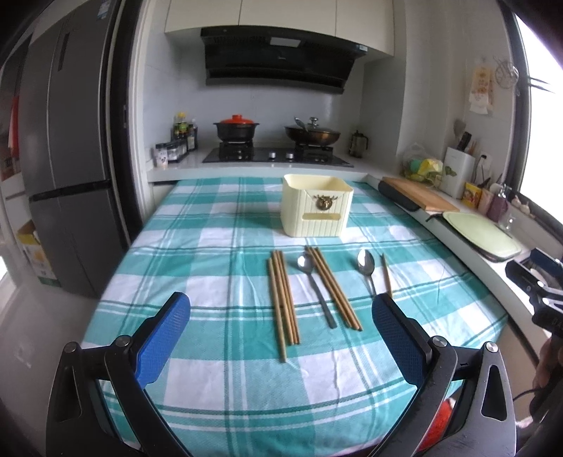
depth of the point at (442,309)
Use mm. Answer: 328 millimeters
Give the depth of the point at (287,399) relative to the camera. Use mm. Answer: 204 millimeters
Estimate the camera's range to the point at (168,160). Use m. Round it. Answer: 0.91 meters
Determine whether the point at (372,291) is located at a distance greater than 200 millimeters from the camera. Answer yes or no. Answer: Yes
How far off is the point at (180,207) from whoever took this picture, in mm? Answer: 641 millimeters
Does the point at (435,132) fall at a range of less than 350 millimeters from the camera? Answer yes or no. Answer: No
